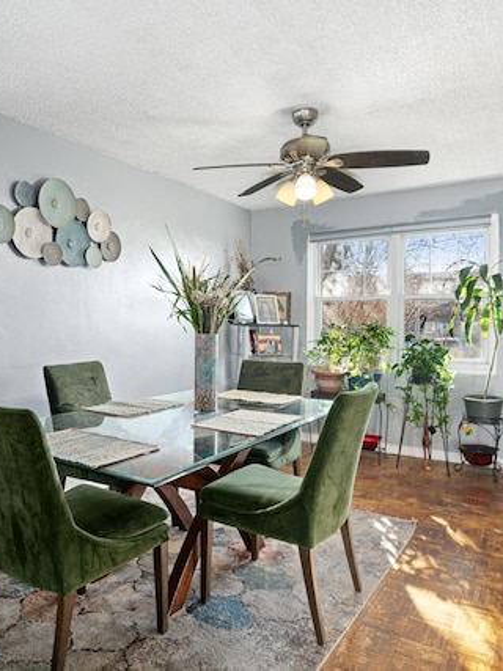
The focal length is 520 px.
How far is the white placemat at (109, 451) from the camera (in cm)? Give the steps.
Opposite edges: (47, 433), (148, 454)
Physical size ≈ 35.2 cm
Size in the image = √((148 - 47)² + (454 - 433)²) = 103 px
Depth = focal length · physical size / size in the image = 520 · 35.2 / 103 = 177.7 cm
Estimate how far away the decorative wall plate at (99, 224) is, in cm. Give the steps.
Opposite edges: (99, 209), (99, 243)
Physical size ≈ 22.2 cm
Size in the image = 243 - 209 = 34 px
Depth = focal length · physical size / size in the image = 520 · 22.2 / 34 = 339.5 cm
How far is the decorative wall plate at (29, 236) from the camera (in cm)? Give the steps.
Opposite edges: (32, 207), (32, 259)
Physical size ≈ 30.7 cm
Size in the image = 259 - 207 = 52 px
Depth = focal length · physical size / size in the image = 520 · 30.7 / 52 = 307.0 cm
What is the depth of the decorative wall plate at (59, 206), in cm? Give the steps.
Opposite edges: (56, 178), (56, 228)
Physical size ≈ 30.0 cm
Size in the image = 228 - 178 = 50 px
Depth = focal length · physical size / size in the image = 520 · 30.0 / 50 = 312.0 cm
